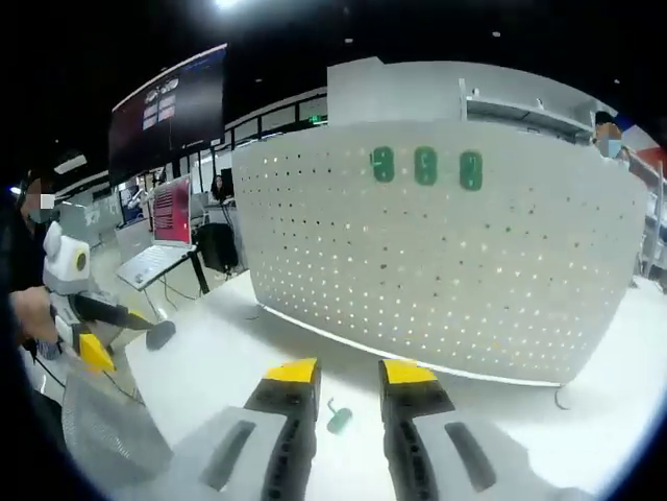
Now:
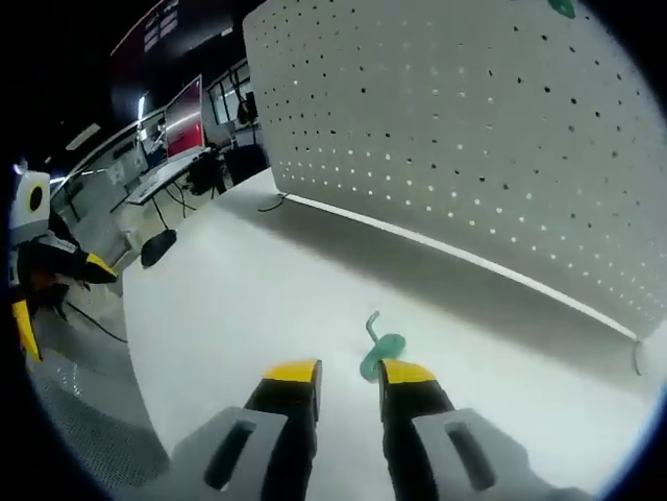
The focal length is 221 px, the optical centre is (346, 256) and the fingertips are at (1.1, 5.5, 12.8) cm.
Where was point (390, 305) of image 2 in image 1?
[342, 394]
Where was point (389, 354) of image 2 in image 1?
[343, 420]
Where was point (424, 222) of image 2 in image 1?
[371, 336]
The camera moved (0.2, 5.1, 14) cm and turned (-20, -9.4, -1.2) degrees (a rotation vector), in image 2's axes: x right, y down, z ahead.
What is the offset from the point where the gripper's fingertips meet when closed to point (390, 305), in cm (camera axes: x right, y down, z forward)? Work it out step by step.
In image 1: (342, 394)
Lens distortion: too large to triangulate
Depth by eye ≈ 20.5 cm
Right of the camera ≈ 4.3 cm
Down from the camera ≈ 4.7 cm
Offset = (right, down, depth) - fingertips = (4.3, 4.7, 20.5) - (1.1, 5.5, 12.8) = (3.2, -0.8, 7.7) cm
Between the fingers? no
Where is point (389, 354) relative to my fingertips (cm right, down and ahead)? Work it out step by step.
In image 1: (343, 420)
Lens distortion: too large to triangulate
Depth by eye ≈ 16.2 cm
Right of the camera ≈ 3.4 cm
Down from the camera ≈ 7.8 cm
Offset = (right, down, depth) - fingertips = (3.4, 7.8, 16.2) - (1.1, 5.5, 12.8) = (2.3, 2.3, 3.4) cm
Between the fingers? no
